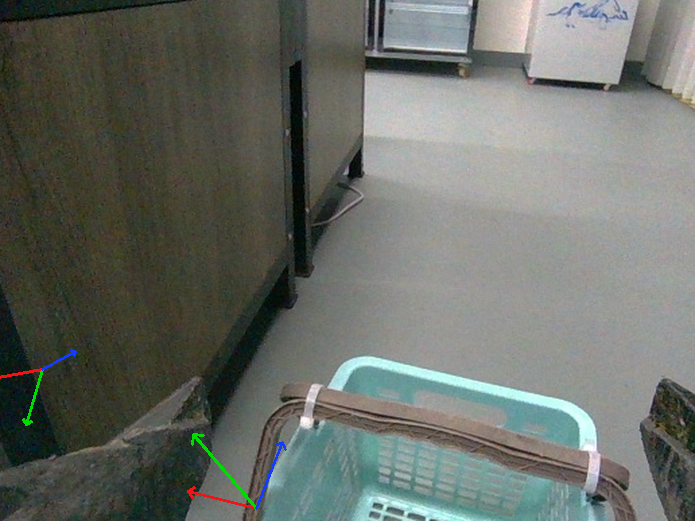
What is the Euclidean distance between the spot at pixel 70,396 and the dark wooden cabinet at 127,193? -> approximately 177 millimeters
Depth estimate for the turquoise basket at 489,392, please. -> approximately 593 millimeters
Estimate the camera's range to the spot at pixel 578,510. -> approximately 456 millimeters
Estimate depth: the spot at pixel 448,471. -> approximately 625 millimeters
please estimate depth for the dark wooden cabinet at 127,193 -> approximately 487 millimeters
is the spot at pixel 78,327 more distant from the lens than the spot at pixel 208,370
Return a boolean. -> false
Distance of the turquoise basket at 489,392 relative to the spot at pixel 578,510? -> approximately 162 millimeters
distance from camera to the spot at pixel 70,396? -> approximately 425 millimeters
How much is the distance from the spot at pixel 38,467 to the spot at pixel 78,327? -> approximately 403 millimeters
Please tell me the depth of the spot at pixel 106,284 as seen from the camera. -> approximately 465 millimeters
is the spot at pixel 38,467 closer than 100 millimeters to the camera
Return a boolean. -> true
